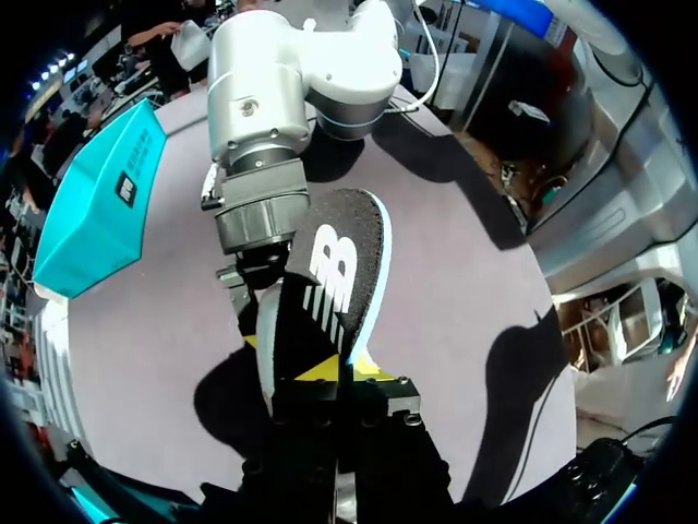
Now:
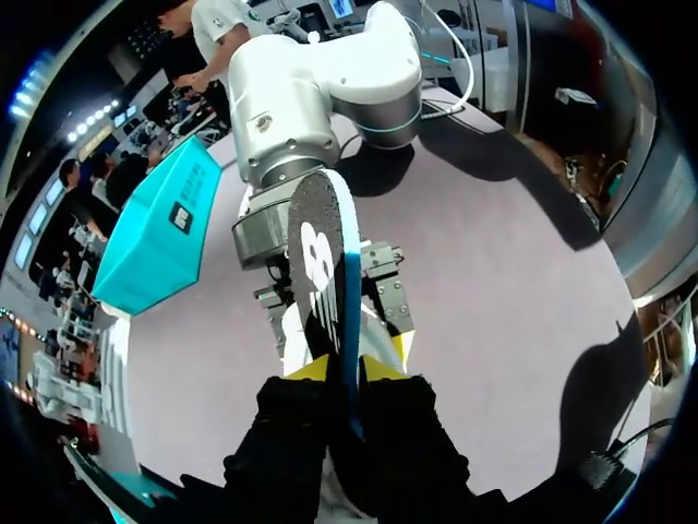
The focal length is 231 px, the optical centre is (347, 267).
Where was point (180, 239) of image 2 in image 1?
[124, 213]
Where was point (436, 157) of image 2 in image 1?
[385, 153]
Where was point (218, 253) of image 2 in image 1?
[162, 228]
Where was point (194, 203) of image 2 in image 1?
[138, 173]
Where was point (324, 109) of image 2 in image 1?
[302, 100]
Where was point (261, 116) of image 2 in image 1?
[246, 99]
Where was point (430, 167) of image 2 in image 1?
[378, 162]
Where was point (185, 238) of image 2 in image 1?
[129, 211]
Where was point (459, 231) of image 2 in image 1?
[399, 224]
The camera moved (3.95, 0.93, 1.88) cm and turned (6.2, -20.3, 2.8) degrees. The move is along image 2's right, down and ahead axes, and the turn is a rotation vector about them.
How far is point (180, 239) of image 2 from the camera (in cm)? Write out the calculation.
Same point in image 1: (124, 213)
Lens distortion: too large to triangulate
Estimated depth ≈ 33.1 cm
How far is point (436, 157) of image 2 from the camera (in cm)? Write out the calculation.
Same point in image 1: (385, 153)
Lens distortion: too large to triangulate
Estimated depth ≈ 32.0 cm
